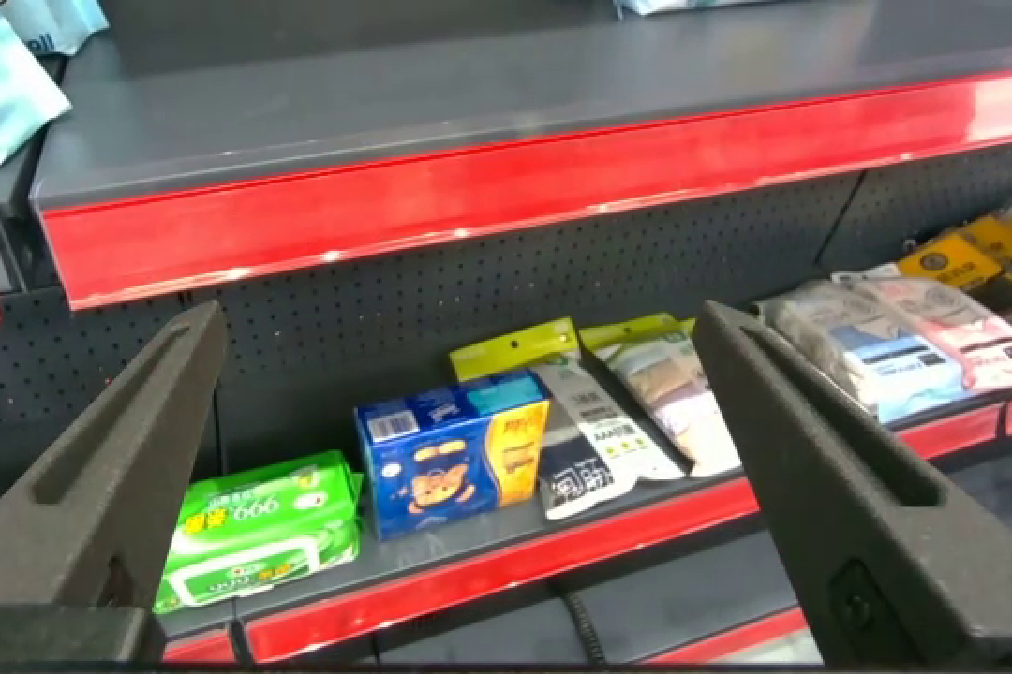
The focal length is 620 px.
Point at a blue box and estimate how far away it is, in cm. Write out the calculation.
Position in the image: (448, 439)
Edges: (368, 474), (542, 432)
Span in pixels = sqrt((542 - 368)^2 + (474 - 432)^2) = 179 px
Physical span ≈ 15.5 cm
Distance = focal length * physical span / span in pixels = 620 * 15.5 / 179 = 53.7 cm
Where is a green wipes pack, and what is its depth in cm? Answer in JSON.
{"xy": [265, 525], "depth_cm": 48.8}
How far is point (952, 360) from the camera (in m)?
0.69
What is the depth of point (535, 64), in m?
0.34
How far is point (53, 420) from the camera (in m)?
0.62
